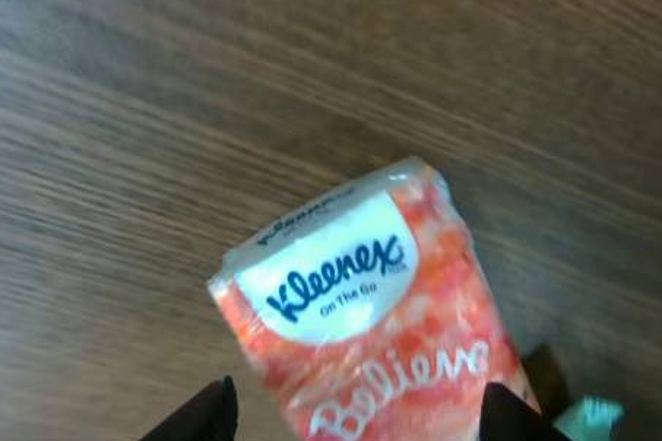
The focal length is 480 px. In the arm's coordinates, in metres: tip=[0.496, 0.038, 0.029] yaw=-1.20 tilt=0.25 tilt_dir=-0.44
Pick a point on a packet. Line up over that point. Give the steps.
Packet: at (351, 291)
Spot straight below the gripper: (347, 374)
Gap right in the picture ≈ 0.000 m
Gap up in the picture ≈ 0.019 m
Picture right, in the arm's axes = (cos(yaw), sin(yaw)) = (cos(-1.20), sin(-1.20)) = (0.362, -0.932)
Picture up, in the arm's axes = (-sin(yaw), cos(yaw)) = (0.932, 0.362)
Move = gap right × picture right + gap up × picture up = 0.000 × (0.362, -0.932) + 0.019 × (0.932, 0.362) = (0.018, 0.007) m
Goal = tip + move = (0.496, 0.038) + (0.018, 0.007) = (0.514, 0.045) m
Length of the move = √(0.018² + 0.007²) = 0.019 m
Lined up to begin with (within 0.02 m)? 0.019 < 0.02, so yes
